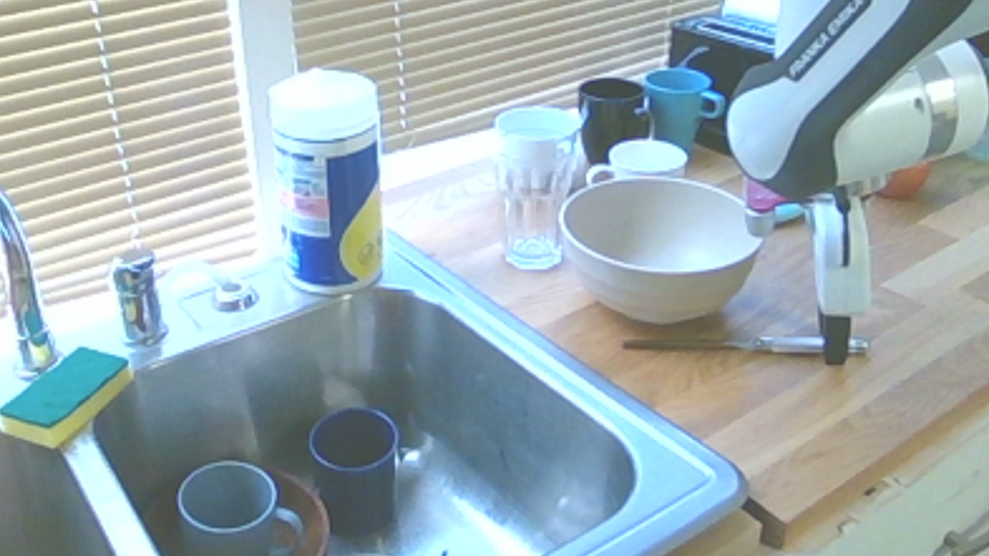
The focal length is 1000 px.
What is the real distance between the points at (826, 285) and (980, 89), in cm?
18.5
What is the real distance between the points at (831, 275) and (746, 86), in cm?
18.3
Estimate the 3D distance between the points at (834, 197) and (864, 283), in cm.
6.8
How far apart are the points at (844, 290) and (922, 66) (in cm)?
18.9
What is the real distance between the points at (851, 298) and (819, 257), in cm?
3.9
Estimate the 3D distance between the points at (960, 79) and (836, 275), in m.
0.176
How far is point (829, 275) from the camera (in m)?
0.766
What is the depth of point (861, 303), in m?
0.765
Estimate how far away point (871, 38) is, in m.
0.575
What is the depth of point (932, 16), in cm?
53.8
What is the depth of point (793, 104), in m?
0.648
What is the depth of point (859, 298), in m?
0.764
